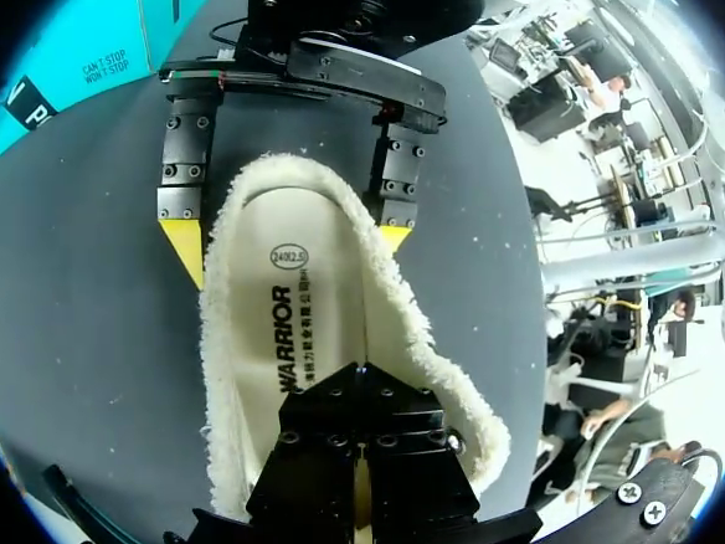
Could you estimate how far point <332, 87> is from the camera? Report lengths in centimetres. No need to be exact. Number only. 9
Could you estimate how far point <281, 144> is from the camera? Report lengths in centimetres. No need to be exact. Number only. 15
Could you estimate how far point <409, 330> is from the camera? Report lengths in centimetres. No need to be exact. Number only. 9
